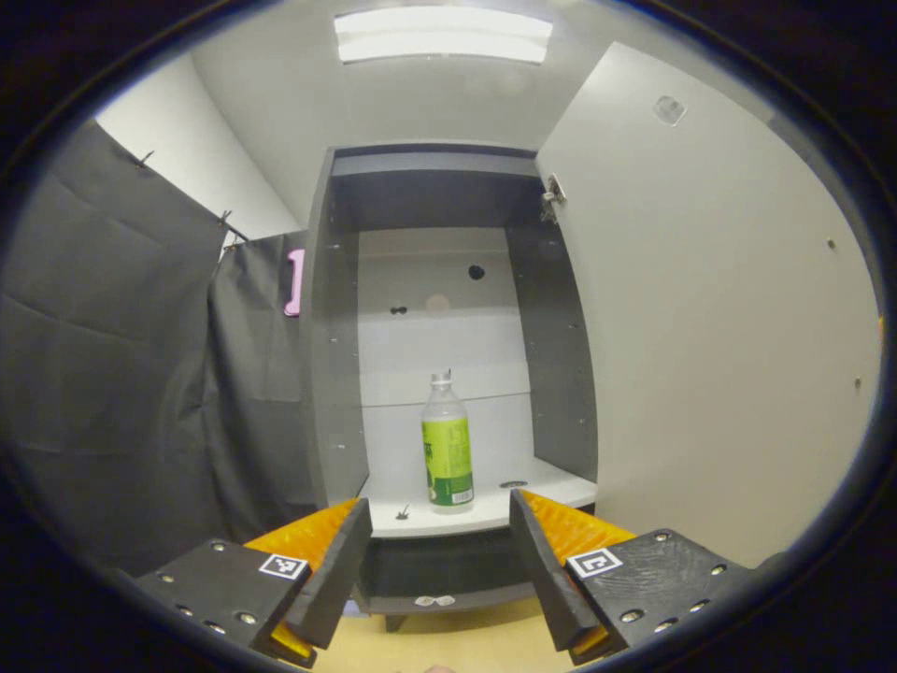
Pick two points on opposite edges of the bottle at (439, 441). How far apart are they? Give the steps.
True span ≈ 6.1 cm
Opposite edges: (423, 443), (469, 439)
Apparent span = √((469 - 423)² + (443 - 439)²) = 46 px
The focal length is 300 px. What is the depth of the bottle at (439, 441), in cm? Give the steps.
Distance from the camera = focal length × true span / apparent span = 300 × 6.1 / 46 = 39.8 cm
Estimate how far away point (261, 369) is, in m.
0.973
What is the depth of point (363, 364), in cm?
62.9
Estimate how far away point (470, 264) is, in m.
0.705
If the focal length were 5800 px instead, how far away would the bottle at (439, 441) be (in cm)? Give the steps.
Distance from the camera = focal length × true span / apparent span = 5800 × 6.1 / 46 = 769.1 cm
